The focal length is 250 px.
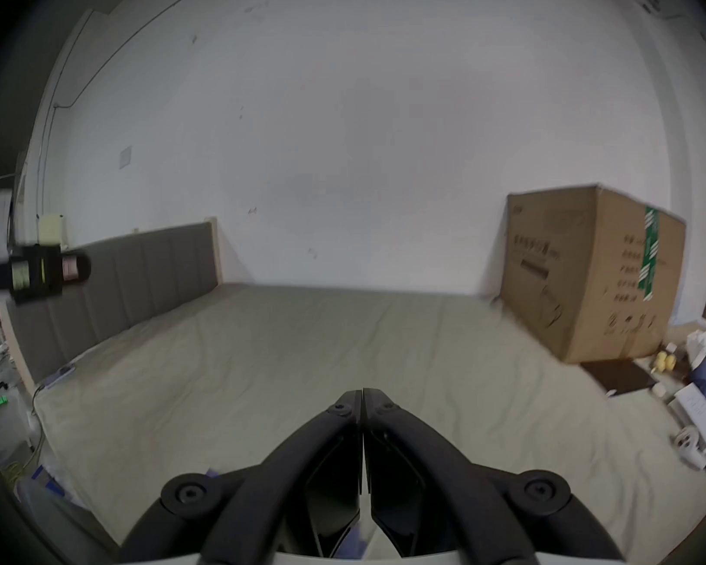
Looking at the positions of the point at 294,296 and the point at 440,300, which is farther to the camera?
the point at 294,296

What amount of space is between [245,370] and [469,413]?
0.513 m

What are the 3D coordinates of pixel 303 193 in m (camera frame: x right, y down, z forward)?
(-0.241, -0.427, 1.126)

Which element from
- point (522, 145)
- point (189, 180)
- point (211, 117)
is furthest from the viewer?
point (189, 180)

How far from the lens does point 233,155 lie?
1.133 m

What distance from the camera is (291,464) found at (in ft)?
0.182

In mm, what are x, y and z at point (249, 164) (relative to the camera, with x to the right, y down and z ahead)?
(-549, -613, 1133)

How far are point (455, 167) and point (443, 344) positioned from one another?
0.784m

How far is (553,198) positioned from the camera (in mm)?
579

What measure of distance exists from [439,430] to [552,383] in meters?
0.333

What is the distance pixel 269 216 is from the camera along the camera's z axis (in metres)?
1.189

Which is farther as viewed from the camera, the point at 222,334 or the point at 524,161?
the point at 524,161

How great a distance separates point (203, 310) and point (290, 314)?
39.2cm

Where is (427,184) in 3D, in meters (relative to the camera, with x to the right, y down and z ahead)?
(0.326, -0.439, 1.011)

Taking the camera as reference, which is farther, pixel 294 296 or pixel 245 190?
pixel 245 190

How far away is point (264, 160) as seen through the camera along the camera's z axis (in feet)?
3.647

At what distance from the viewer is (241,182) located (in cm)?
116.7

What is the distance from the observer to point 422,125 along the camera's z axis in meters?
0.937

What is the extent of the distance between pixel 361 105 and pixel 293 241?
742 millimetres

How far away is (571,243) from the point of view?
498 millimetres

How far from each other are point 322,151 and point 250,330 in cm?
84.6

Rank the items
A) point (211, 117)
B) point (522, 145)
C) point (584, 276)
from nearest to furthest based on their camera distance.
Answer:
point (584, 276), point (522, 145), point (211, 117)

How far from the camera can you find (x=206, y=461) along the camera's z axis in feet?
0.947
